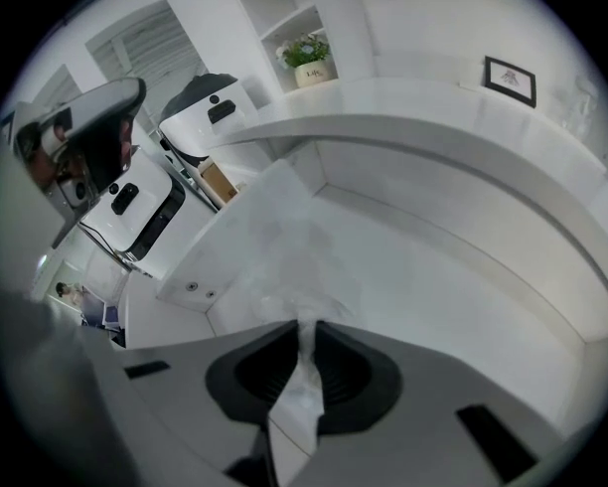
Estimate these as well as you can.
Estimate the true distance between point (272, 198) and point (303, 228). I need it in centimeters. Approximately 5.9 cm
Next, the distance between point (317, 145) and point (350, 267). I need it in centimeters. Approximately 17.2 cm
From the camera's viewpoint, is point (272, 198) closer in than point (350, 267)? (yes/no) No
